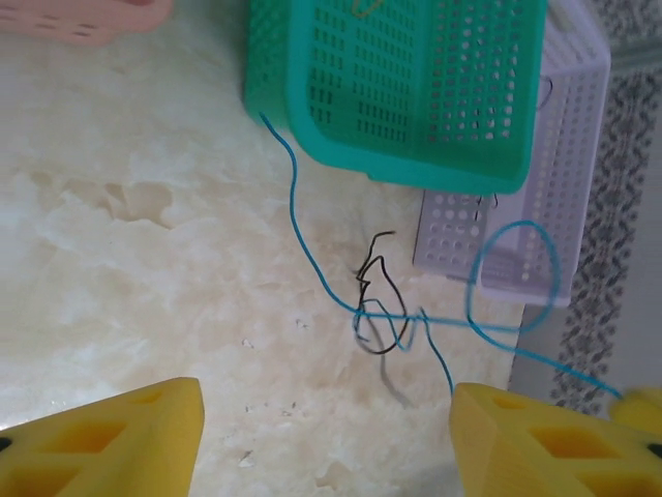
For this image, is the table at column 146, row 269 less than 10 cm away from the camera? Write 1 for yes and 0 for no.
0
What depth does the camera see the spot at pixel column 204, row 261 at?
around 28.1 cm
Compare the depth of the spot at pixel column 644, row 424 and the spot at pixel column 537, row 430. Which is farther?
the spot at pixel column 644, row 424
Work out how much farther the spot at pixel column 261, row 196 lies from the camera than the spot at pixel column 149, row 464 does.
around 23.6 cm
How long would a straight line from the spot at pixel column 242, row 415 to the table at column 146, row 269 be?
around 13.9 cm
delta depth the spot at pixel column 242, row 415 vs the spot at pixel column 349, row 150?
around 9.8 cm
